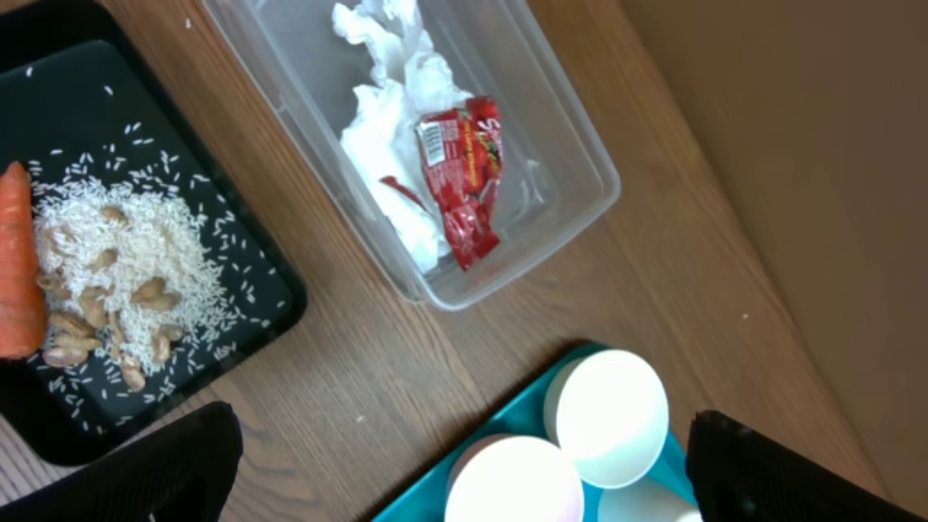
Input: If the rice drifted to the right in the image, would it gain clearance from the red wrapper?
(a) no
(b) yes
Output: (a)
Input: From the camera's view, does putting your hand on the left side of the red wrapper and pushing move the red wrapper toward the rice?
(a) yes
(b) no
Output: (b)
